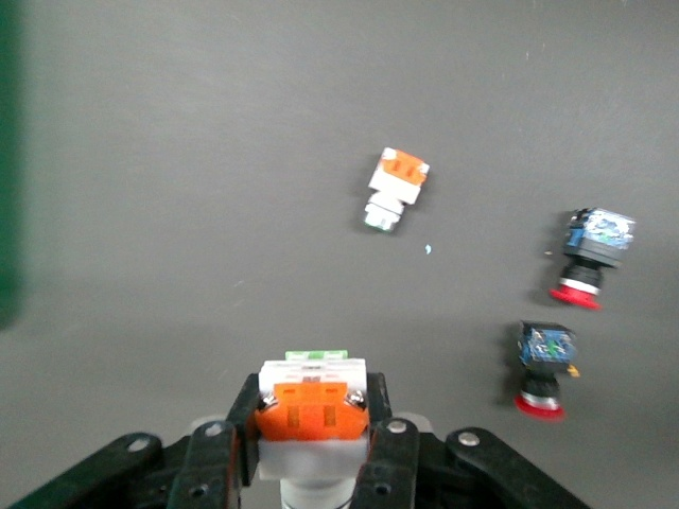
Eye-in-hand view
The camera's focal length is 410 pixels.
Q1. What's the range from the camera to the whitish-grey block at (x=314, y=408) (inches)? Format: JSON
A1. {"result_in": 5.1}

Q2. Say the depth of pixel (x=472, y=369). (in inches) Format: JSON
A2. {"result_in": 14.5}

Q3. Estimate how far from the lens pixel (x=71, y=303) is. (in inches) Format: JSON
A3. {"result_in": 14.7}

